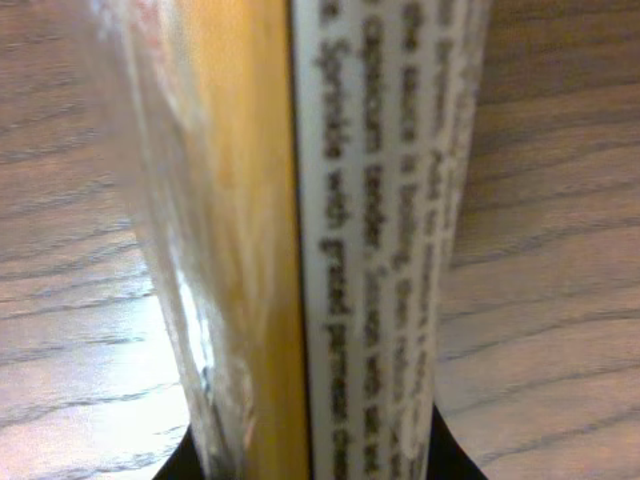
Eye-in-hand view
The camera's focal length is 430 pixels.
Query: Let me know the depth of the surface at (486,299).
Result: 106mm
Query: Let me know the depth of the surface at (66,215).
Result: 106mm
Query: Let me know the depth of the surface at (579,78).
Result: 88mm
